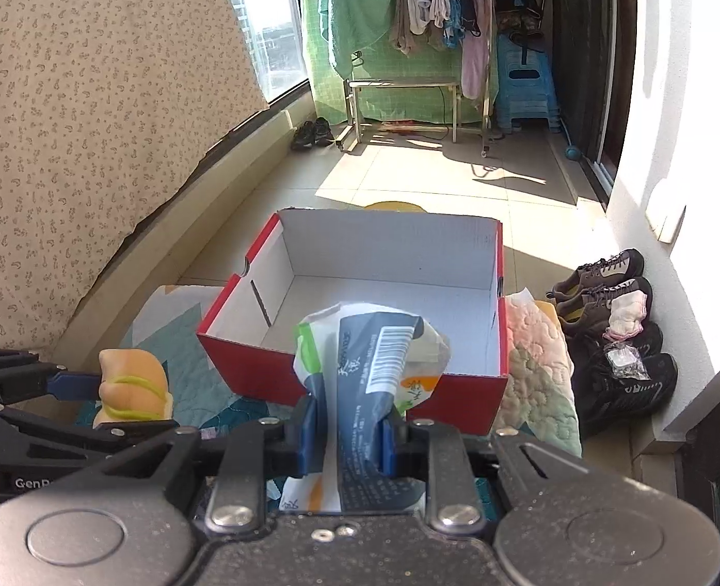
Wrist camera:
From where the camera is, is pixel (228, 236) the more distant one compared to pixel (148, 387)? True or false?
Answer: True.
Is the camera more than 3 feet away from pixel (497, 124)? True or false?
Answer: True.
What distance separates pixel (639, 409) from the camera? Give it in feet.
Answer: The depth is 1.9 feet.
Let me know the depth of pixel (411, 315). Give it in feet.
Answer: It's about 0.5 feet away.
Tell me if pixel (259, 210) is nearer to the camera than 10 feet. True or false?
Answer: True.
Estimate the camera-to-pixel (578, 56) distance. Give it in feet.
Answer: 4.4 feet or so.
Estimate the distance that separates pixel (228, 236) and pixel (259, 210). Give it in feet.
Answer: 0.6 feet
